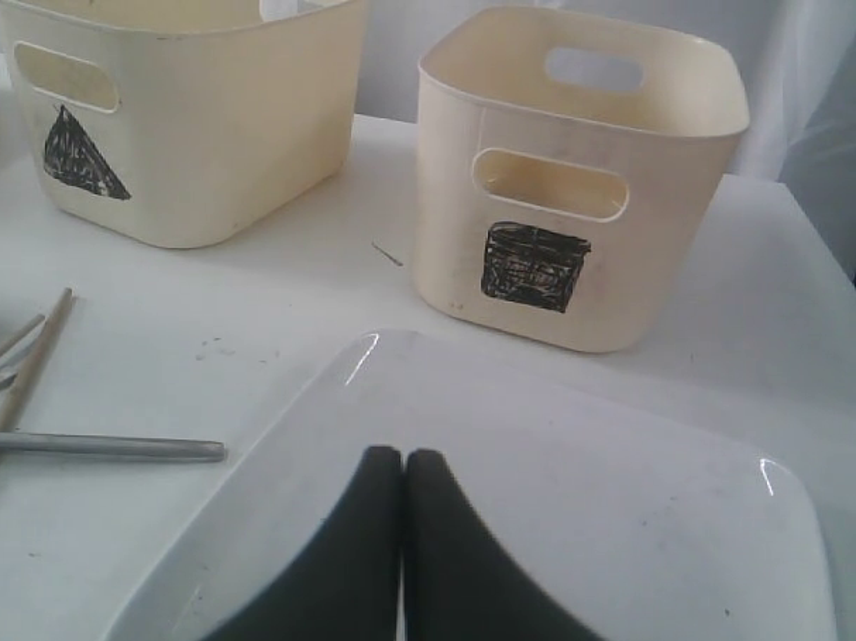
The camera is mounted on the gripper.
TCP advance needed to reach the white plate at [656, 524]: 164 mm
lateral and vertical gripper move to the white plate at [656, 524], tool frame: right by 119 mm, down by 133 mm
